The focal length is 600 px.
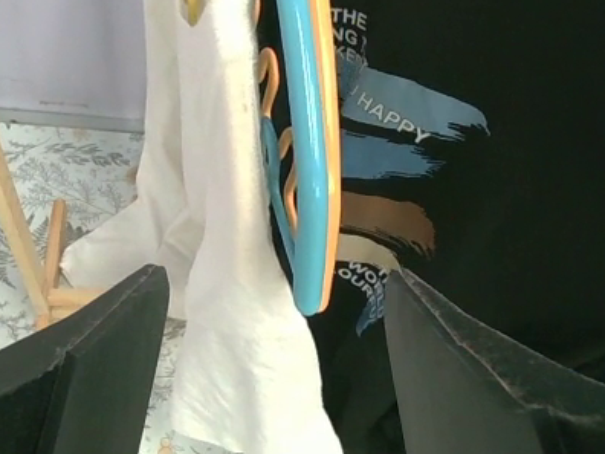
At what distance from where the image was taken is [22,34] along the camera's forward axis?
0.705m

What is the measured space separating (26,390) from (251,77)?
0.576 ft

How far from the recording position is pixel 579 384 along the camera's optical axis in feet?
0.267

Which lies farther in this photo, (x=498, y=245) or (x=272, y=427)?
(x=498, y=245)

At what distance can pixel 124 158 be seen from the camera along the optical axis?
760mm

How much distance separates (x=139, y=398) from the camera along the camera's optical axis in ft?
0.417

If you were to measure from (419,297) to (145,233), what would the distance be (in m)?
0.605

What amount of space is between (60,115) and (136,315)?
743 millimetres

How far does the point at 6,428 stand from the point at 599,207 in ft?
1.164

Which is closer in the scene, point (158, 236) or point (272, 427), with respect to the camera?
point (272, 427)

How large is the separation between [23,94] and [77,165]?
0.454ft

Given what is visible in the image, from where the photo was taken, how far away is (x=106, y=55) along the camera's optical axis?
2.393 feet

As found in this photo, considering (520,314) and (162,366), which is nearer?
(520,314)

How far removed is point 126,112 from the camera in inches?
31.66

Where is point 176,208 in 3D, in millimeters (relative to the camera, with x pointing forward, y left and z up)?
(668, 143, 21)

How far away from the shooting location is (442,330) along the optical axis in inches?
4.08

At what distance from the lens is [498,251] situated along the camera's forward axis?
41.6cm

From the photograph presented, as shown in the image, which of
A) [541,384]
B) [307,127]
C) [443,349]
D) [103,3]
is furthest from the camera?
[103,3]

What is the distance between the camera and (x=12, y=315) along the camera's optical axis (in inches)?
24.19

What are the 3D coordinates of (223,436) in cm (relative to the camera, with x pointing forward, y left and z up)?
(44.1, 5.8, -15.4)

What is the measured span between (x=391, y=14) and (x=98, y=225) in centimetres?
46.4

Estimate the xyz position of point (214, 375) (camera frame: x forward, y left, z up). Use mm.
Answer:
(375, 55, -93)

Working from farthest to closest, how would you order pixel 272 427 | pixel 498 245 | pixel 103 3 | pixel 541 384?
1. pixel 103 3
2. pixel 498 245
3. pixel 272 427
4. pixel 541 384
